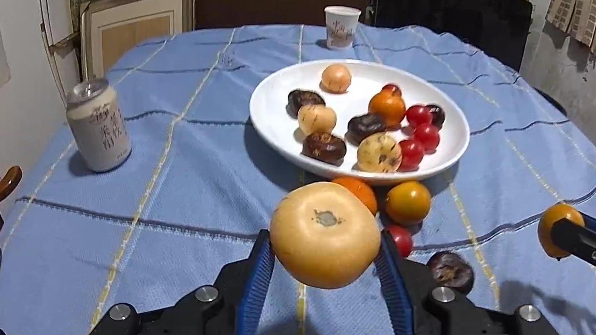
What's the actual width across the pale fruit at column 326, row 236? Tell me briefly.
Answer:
Close to 39 mm.
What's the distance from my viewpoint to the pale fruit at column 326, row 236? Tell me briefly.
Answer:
I'd estimate 103 mm.
